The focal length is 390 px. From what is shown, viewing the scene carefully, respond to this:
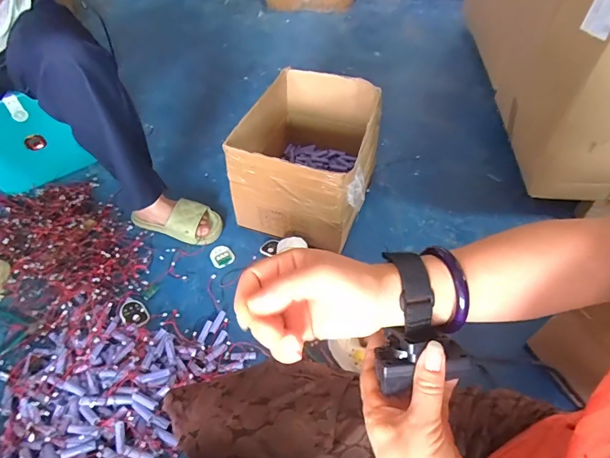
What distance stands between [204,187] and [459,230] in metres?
0.702

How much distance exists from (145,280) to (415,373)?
0.754m

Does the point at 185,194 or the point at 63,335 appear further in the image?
the point at 185,194

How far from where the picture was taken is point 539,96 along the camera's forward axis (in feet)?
3.157

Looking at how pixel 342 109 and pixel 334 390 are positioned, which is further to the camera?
pixel 342 109

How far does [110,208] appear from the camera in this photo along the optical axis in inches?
41.12

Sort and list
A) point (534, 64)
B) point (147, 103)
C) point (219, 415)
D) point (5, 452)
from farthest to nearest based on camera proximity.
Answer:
point (147, 103)
point (534, 64)
point (5, 452)
point (219, 415)

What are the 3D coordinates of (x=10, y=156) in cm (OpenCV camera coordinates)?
(-75.9, -18.8, 100.8)

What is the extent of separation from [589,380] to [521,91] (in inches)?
29.64

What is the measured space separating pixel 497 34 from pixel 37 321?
4.803ft

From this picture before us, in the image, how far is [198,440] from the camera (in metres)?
0.401

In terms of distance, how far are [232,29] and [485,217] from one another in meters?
1.259

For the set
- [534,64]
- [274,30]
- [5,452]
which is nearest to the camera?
[5,452]

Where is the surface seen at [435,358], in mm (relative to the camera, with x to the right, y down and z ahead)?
(94, 93, 282)

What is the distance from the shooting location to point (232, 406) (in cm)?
40.7

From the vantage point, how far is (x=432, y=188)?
1.102m

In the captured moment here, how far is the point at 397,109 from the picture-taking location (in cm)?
131.3

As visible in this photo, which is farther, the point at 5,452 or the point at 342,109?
the point at 342,109

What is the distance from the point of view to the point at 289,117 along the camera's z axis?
1099mm

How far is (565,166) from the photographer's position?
0.874 meters

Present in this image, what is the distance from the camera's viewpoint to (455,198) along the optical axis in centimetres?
107.9

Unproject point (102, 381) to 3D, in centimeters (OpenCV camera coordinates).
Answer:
(-36.6, 27.6, 70.6)

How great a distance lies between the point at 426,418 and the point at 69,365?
0.730m
